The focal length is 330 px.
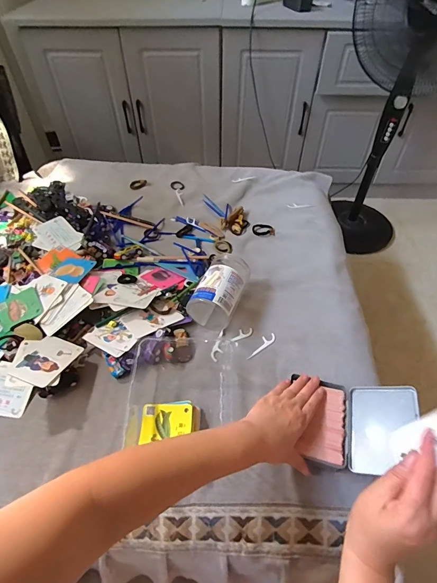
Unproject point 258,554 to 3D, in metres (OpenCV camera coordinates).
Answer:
(0.056, 0.362, 0.462)

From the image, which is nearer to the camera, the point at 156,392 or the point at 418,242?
the point at 156,392

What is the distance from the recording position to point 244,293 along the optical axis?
2.264 feet

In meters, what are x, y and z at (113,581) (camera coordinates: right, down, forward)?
(-0.166, 0.460, 0.530)

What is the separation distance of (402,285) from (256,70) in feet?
3.304

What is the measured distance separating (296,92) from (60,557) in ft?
5.038

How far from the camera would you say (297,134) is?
1462 mm

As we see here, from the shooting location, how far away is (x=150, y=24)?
3.871ft

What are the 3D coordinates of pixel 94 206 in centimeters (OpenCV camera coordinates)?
(-32.5, -22.3, 87.9)

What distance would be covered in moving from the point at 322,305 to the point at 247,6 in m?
1.235

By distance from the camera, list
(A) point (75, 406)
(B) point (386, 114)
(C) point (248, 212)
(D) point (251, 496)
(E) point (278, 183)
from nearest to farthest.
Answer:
(D) point (251, 496)
(A) point (75, 406)
(C) point (248, 212)
(E) point (278, 183)
(B) point (386, 114)

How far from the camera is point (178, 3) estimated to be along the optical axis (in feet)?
4.311

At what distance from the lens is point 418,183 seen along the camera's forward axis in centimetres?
164.9

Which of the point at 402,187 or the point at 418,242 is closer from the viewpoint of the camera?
the point at 418,242

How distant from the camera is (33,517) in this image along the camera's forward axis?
9.79 inches

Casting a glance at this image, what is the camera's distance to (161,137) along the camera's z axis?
1511 millimetres

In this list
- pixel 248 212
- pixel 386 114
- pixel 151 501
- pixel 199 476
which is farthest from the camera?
pixel 386 114

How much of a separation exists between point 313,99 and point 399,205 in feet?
2.378

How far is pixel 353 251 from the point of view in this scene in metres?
1.492

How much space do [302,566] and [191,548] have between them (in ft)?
0.507

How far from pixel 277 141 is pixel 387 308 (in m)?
0.854

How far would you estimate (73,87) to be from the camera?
4.574 ft
